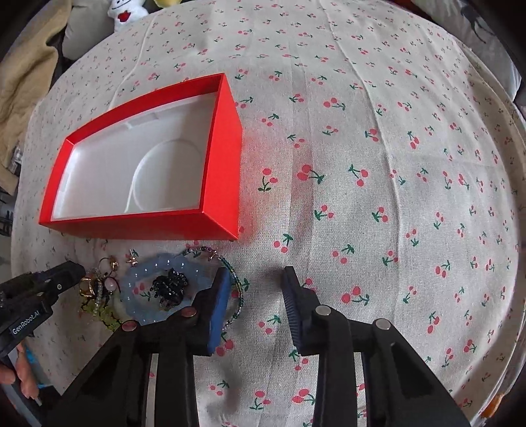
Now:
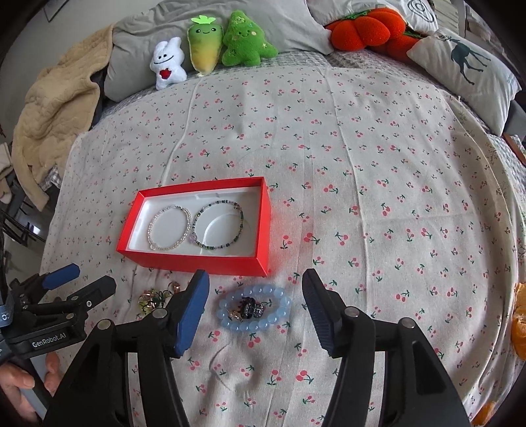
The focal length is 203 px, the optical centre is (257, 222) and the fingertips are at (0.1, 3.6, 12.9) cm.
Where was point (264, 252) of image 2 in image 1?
[226, 198]
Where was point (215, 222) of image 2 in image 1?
[149, 158]
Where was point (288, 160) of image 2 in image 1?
[267, 67]
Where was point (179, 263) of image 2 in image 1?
[101, 228]
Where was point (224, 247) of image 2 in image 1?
[161, 197]
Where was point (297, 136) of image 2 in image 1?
[279, 47]
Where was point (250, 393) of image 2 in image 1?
[227, 418]
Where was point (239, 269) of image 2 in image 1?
[177, 230]
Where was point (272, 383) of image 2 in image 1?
[258, 408]
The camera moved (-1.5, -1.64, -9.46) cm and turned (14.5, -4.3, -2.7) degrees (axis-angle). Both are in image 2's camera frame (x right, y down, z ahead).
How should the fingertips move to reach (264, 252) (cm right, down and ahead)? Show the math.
Match in image 1: (226, 198)
Lens distortion: small
Corrected for the turn = (226, 198) rotated by (-14.5, 4.3, 2.7) degrees = (241, 249)
Shift in x = 241 - 264 = -23 px
Pixels from centre = 241 - 257 = -16 px
Depth = (focal length * move right - pixels from centre * move ahead) / shift = (203 * (-1.5) - (-16) * (-9.46)) / (-23) = (-304.5 - 151.36) / (-23) = -455.86 / (-23) = 19.8 cm
Right of the camera = (x - centre x) * depth / focal length = (264 - 257) * 19.8 / 203 = 0.7 cm
Down from the camera = (y - centre y) * depth / focal length = (252 - 222) * 19.8 / 203 = 2.9 cm
From the fingertips = (right, down, depth) - fingertips = (0.7, 2.9, 19.8) - (0.1, 3.6, 12.9) = (0.6, -0.7, 6.9) cm
Between the fingers? no
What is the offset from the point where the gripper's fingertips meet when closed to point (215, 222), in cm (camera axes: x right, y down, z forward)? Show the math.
Match in image 1: (149, 158)
Lens distortion: too large to triangulate
Depth ~ 21.9 cm
Right of the camera = (x - centre x) * depth / focal length = (215 - 257) * 21.9 / 203 = -4.5 cm
Down from the camera = (y - centre y) * depth / focal length = (222 - 222) * 21.9 / 203 = 0.0 cm
From the fingertips = (right, down, depth) - fingertips = (-4.5, 0.0, 21.9) - (0.1, 3.6, 12.9) = (-4.6, -3.6, 9.0) cm
Between the fingers? no
